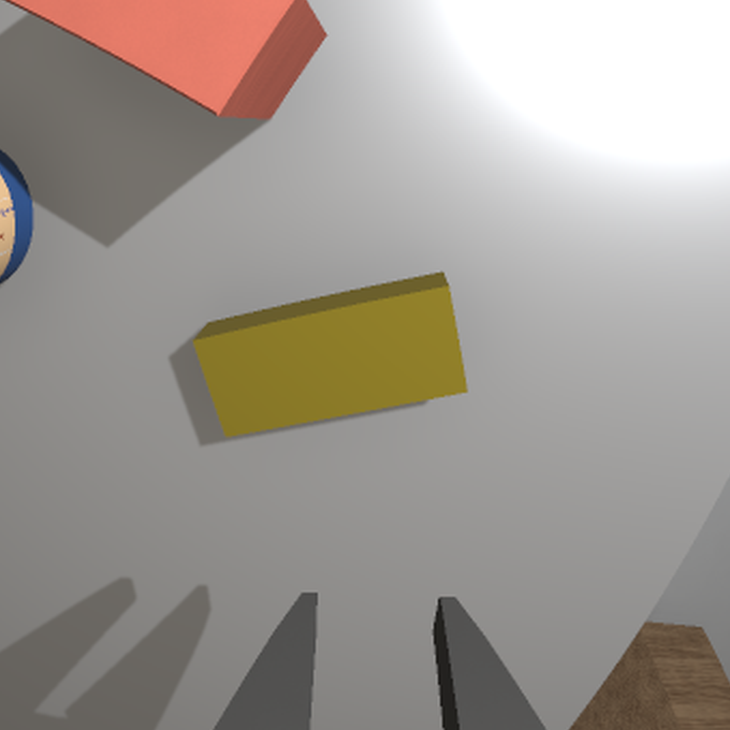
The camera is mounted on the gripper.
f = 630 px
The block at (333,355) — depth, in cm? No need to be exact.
Depth: 22 centimetres.
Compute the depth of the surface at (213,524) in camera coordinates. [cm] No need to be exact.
The depth is 28 centimetres.
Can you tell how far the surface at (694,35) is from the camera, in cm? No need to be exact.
The camera is 19 centimetres from the surface at (694,35).
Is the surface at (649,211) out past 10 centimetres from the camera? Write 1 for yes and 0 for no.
1
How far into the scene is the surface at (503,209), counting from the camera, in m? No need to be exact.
Its depth is about 0.22 metres.
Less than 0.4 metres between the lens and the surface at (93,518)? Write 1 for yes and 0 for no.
1
